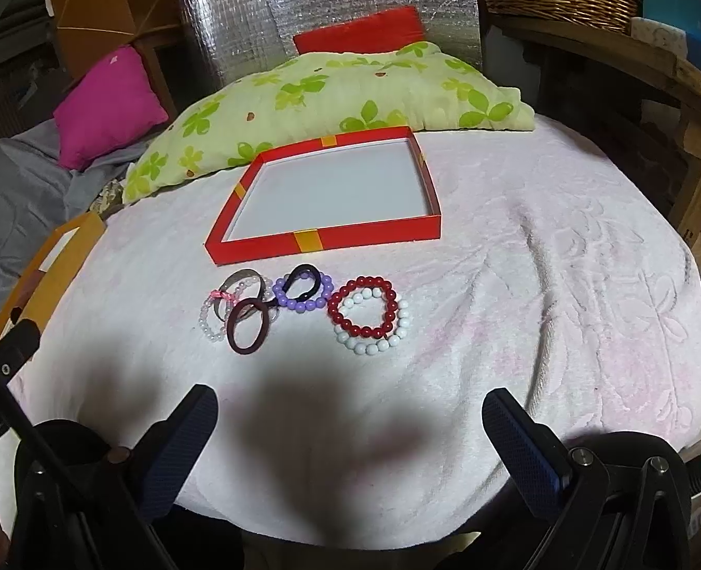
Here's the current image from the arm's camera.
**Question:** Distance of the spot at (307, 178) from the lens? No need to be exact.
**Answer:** approximately 462 mm

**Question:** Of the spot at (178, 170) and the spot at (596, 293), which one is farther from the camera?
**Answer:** the spot at (178, 170)

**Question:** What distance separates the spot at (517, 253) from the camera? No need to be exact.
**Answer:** approximately 298 mm

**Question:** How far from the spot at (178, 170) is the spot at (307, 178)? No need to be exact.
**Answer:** approximately 331 mm

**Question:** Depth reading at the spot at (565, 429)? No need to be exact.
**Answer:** approximately 187 mm

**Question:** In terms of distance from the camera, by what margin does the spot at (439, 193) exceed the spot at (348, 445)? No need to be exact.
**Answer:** approximately 177 mm

